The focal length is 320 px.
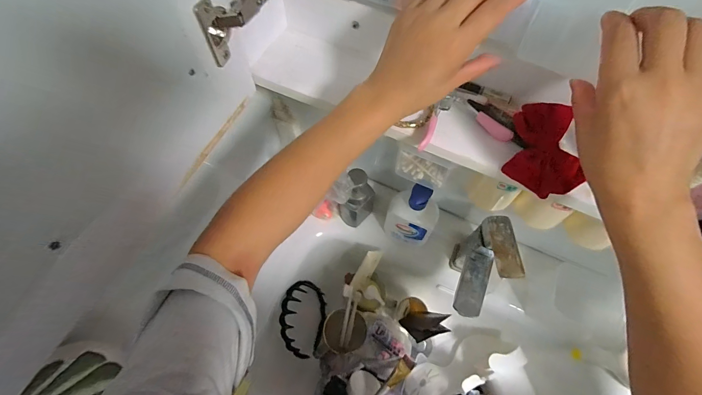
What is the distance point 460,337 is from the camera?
701mm

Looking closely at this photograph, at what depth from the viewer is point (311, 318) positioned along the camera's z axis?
0.673 meters

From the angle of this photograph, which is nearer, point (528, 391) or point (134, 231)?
point (134, 231)

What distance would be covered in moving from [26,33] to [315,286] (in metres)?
0.584

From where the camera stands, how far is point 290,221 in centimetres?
32.0

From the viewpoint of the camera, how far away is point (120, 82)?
25.8 cm

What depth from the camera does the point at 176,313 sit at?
0.255 metres

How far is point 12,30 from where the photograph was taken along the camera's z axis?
162 mm

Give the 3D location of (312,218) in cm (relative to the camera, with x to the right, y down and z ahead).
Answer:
(-7.7, 4.4, 65.3)

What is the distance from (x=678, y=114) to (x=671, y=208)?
0.202 ft

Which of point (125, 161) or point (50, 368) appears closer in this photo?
point (125, 161)

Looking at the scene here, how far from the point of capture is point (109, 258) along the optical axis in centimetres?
29.8

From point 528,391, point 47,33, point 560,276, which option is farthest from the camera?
point 528,391

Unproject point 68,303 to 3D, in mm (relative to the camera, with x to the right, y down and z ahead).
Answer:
(-236, 89, 274)

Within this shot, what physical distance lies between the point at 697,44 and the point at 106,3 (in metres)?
0.382

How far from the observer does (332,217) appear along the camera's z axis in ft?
2.180

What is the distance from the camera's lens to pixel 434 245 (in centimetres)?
74.0

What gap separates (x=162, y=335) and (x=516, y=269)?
44.4cm

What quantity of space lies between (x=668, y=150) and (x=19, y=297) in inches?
17.76

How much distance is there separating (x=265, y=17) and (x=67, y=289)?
32.8 centimetres

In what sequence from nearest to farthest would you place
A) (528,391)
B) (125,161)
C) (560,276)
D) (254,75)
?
(125,161)
(254,75)
(560,276)
(528,391)

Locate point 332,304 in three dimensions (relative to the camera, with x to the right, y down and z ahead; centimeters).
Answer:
(-4.2, 24.3, 72.8)
